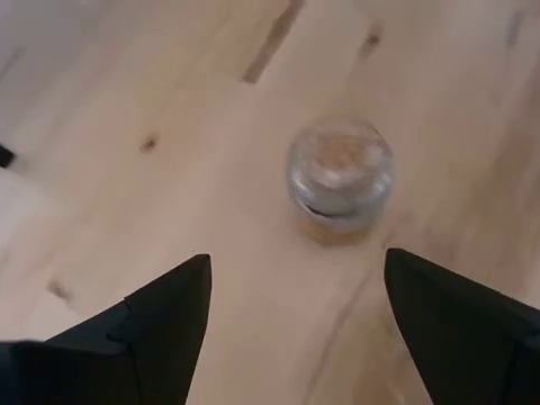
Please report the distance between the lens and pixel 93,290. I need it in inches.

about 7.3 in

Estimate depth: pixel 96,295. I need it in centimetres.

about 18.6 cm

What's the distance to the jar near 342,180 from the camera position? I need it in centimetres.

about 12.9 cm

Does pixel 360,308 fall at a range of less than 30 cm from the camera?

yes

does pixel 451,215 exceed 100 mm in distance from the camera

yes

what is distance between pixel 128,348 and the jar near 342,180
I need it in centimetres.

about 9.0 cm

